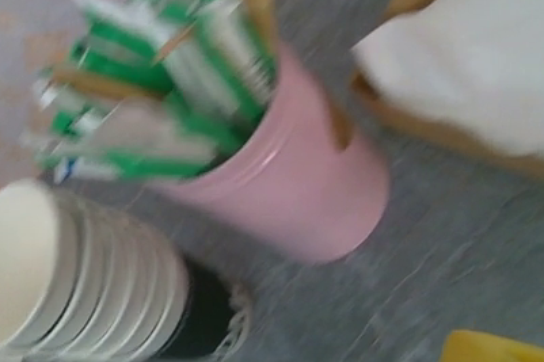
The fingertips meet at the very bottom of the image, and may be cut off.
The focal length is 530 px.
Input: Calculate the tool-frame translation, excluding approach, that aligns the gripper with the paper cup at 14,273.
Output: 9.8 cm to the left / 10.5 cm down
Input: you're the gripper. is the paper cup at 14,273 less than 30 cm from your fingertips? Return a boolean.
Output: True
